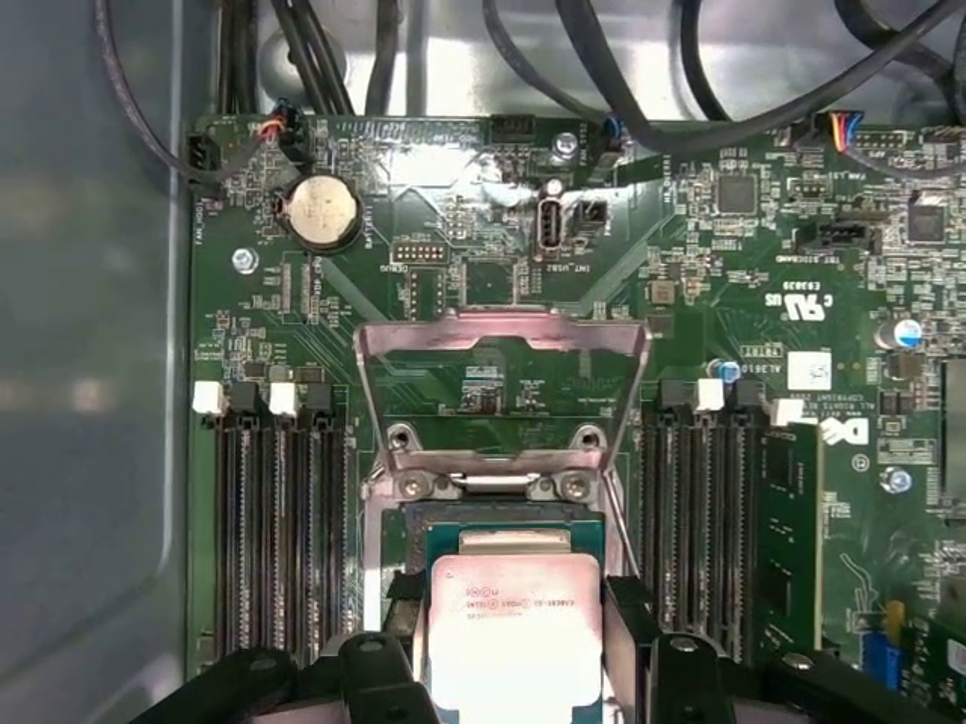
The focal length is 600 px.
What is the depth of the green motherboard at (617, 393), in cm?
17.7
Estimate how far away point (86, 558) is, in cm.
13.6
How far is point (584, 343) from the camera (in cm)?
18.0
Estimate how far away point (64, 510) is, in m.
0.129
